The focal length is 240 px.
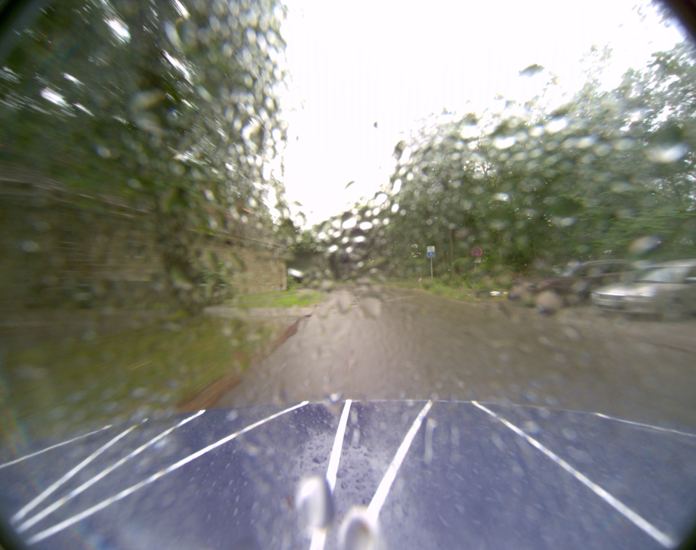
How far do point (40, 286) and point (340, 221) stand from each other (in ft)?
120

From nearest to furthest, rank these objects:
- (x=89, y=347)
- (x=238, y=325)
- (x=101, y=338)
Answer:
(x=89, y=347) < (x=101, y=338) < (x=238, y=325)

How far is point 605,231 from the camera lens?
16.5 m

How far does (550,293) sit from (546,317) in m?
1.33

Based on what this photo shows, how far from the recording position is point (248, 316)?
1032 cm

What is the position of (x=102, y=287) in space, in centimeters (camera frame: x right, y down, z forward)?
(-977, 40, 967)

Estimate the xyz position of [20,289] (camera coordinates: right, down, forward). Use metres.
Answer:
(-11.04, 0.40, 8.20)

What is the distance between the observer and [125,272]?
11182mm

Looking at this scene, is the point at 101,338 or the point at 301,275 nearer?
the point at 101,338

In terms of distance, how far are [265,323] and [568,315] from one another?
35.2ft

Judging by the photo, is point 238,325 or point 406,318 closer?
point 238,325

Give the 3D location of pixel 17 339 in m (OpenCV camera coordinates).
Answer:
(-7.82, 1.45, 5.76)

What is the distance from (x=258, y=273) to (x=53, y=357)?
18721mm

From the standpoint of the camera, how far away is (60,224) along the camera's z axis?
9.06 metres

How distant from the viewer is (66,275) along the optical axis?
30.1 ft

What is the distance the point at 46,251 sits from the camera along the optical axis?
8.68m

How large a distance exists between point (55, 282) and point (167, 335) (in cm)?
728

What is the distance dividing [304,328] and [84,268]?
9.37m

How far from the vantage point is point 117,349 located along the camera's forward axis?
186 inches

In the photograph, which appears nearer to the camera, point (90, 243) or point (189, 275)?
point (189, 275)

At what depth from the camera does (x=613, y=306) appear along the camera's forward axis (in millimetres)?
6933

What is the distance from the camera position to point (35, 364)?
402cm

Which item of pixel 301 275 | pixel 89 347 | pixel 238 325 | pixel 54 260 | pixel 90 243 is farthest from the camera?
pixel 301 275
